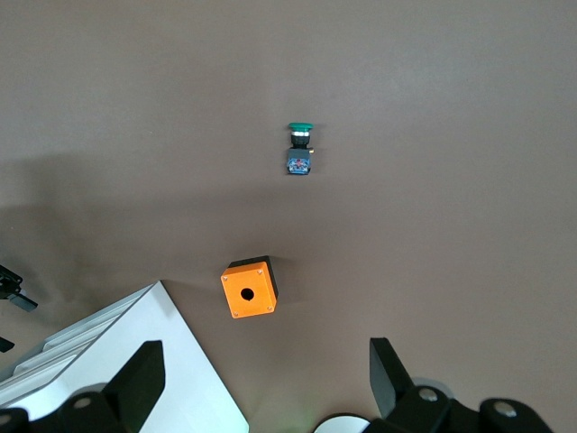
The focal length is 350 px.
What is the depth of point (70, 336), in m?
0.585
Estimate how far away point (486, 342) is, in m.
0.606
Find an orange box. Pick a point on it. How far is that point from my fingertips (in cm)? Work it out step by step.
Where the fingertips would meet: at (267, 345), depth ≈ 16.4 cm
Orange box: at (247, 280), depth ≈ 55.7 cm
Ahead = object depth - fingertip depth = 55.7 - 16.4 = 39.3 cm
Right of the fingertips ≈ -5.8 cm
Down from the fingertips ≈ 3.9 cm
Total distance = √(ahead² + right² + down²) = √(39.3² + (-5.8)² + 3.9²) = 39.9 cm
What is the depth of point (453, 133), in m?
0.530
